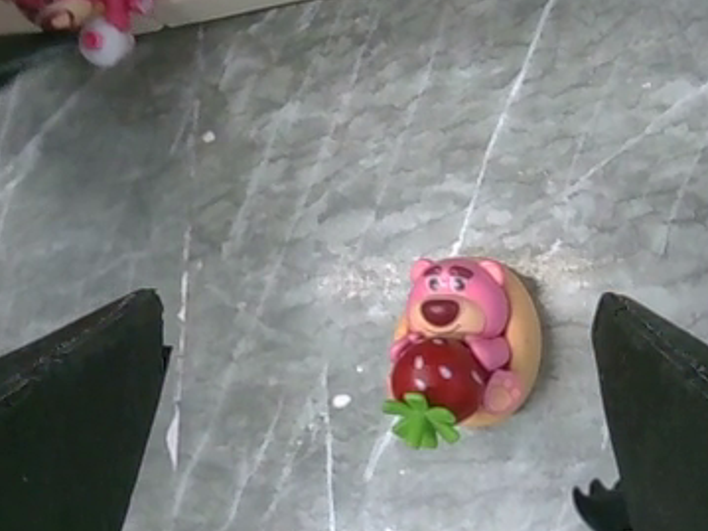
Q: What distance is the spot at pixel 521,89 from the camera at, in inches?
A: Around 11.9 in
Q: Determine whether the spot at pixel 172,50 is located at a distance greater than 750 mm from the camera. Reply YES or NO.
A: NO
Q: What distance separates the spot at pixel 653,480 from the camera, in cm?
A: Around 11.3 cm
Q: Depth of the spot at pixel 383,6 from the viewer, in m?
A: Around 0.337 m
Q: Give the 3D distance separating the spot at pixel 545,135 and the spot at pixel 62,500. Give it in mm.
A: Around 232 mm
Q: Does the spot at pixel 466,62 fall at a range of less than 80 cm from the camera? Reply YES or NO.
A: YES
